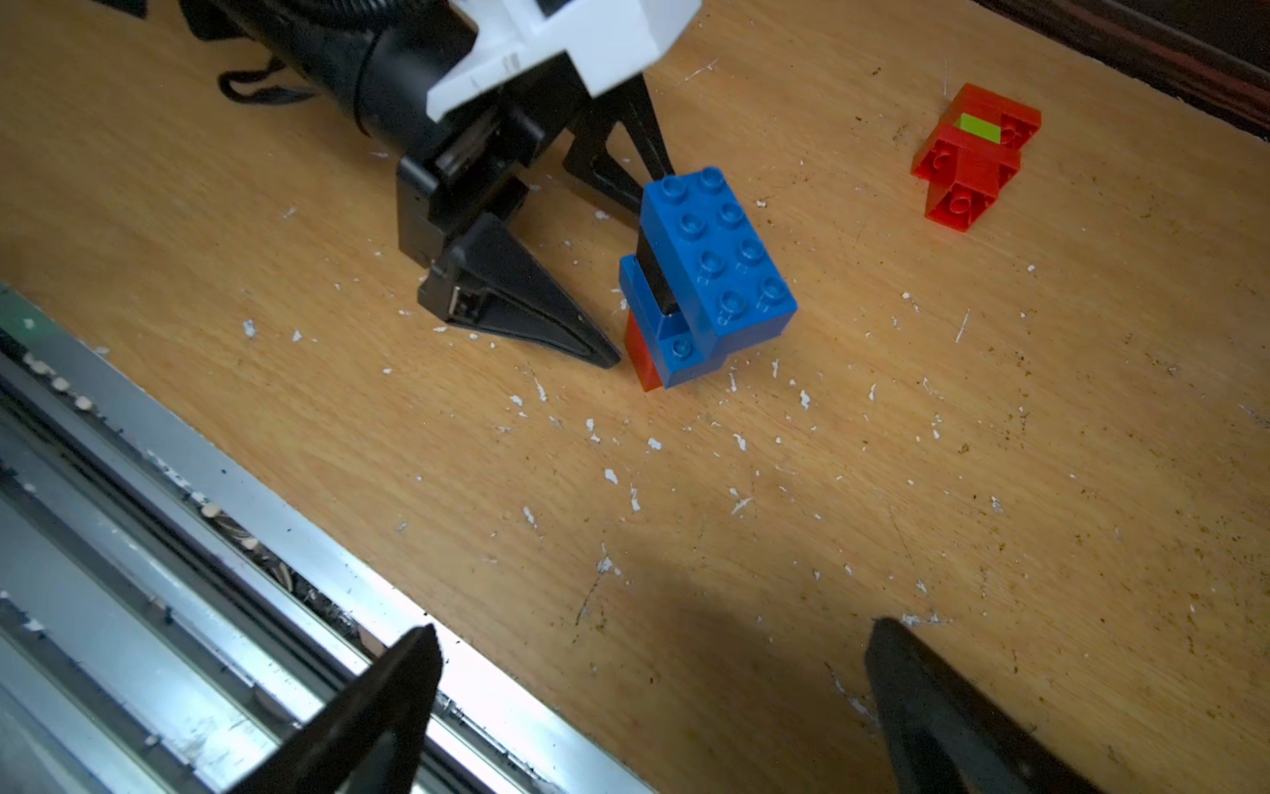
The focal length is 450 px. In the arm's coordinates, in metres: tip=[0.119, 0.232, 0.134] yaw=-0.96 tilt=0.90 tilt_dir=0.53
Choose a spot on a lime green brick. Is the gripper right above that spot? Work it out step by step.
Lime green brick: pixel (968, 122)
Spot straight below the gripper: (616, 629)
Error right in the image ≈ 0.251 m
Error up in the image ≈ 0.320 m
Image right, in the arm's axes = (cos(yaw), sin(yaw)) = (cos(-0.96), sin(-0.96)) = (0.574, -0.819)
Image up, in the arm's axes = (-sin(yaw), cos(yaw)) = (0.819, 0.574)
Move = error right · image right + error up · image up = 0.251 · (0.574, -0.819) + 0.320 · (0.819, 0.574) = (0.406, -0.022) m
Goal = tip + move = (0.119, 0.232) + (0.406, -0.022) = (0.525, 0.210) m
Length of the move = √(0.406² + (-0.022)²) = 0.407 m
Lined up (within 0.02 m)? 0.407 ≥ 0.02, so no
